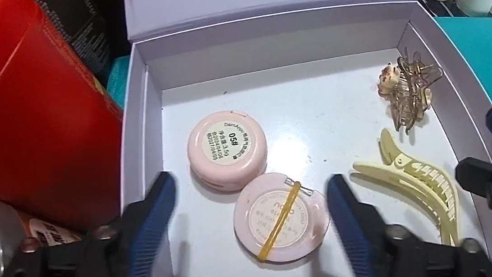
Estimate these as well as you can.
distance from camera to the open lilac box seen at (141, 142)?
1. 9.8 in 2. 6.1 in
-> 2
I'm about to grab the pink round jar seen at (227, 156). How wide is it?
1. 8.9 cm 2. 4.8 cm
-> 2
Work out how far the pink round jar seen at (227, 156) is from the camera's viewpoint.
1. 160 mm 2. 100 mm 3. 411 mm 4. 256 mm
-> 1
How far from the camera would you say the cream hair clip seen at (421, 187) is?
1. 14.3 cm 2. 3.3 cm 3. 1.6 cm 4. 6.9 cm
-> 1
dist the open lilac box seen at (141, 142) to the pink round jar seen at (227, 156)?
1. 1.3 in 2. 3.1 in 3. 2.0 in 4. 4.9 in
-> 3
